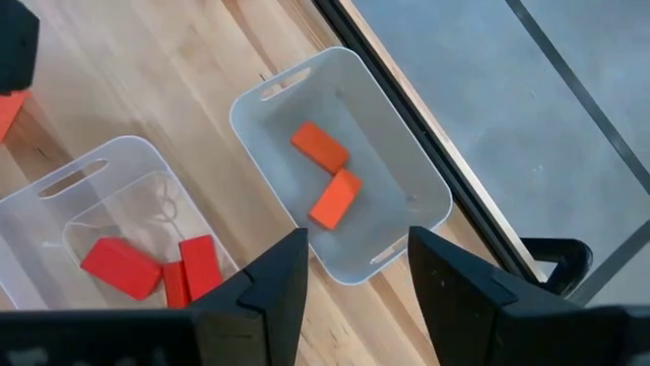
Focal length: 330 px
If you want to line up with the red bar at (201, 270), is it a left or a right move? My answer: left.
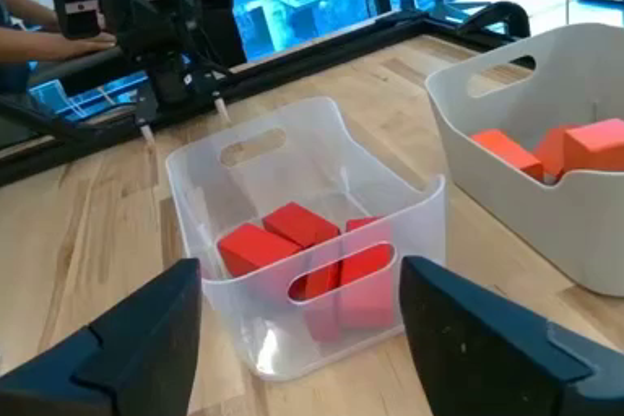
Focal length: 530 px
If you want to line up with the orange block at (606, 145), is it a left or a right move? My answer: right.
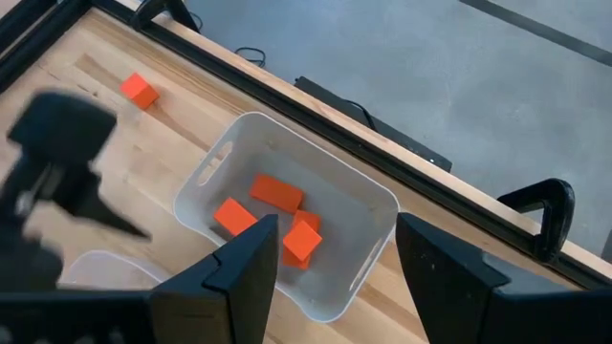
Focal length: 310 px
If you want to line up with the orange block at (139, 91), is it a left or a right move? My answer: left.
